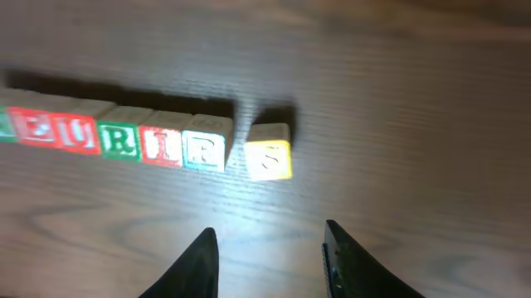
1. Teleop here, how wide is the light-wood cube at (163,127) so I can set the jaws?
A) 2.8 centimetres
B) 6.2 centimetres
A)
